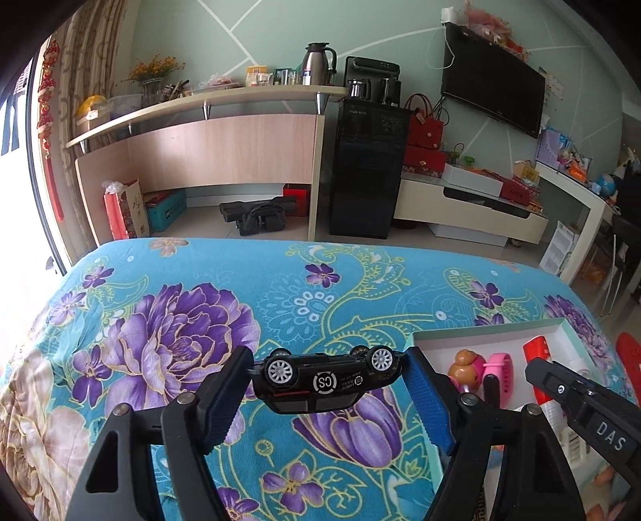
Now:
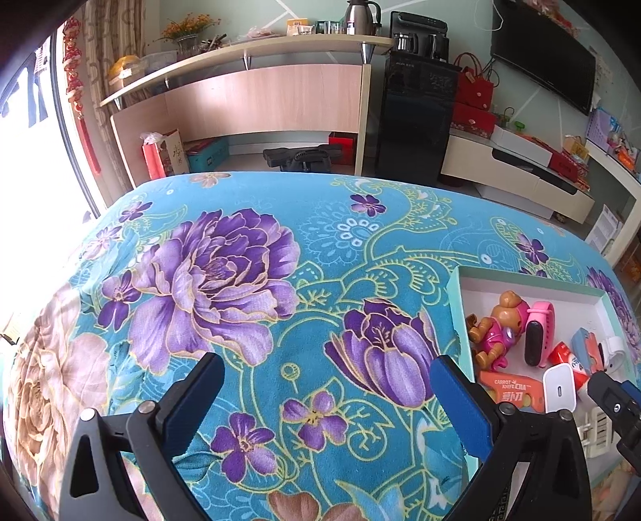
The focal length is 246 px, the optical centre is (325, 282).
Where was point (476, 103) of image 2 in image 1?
[427, 144]
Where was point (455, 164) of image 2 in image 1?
[407, 208]
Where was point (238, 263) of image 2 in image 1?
[202, 344]
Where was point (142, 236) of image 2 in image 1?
[106, 307]
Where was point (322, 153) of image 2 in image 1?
[276, 208]
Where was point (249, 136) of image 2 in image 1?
[206, 188]
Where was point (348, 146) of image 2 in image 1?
[302, 198]
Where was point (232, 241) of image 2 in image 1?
[194, 319]
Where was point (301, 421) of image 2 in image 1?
[281, 491]
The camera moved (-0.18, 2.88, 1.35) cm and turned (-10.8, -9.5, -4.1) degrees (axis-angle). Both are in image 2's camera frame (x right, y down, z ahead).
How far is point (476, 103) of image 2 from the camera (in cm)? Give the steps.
Same point in image 1: (427, 144)
Lens distortion: too large to triangulate
Depth by eye ≈ 87.8 cm
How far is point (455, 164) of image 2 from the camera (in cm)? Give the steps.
Same point in image 1: (407, 208)
Lens distortion: too large to triangulate
Depth by eye ≈ 103.3 cm
